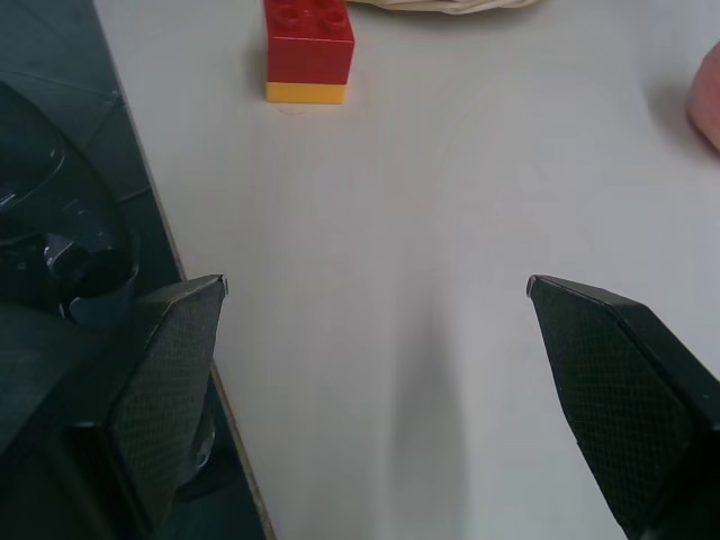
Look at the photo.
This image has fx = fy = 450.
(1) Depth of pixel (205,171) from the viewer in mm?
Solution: 175 millimetres
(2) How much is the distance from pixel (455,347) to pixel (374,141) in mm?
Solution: 98 millimetres
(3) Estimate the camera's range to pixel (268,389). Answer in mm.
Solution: 137 millimetres
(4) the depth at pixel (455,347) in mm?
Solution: 156 millimetres
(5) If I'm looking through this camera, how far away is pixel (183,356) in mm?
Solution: 78 millimetres
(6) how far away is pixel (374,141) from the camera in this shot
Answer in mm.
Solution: 198 millimetres
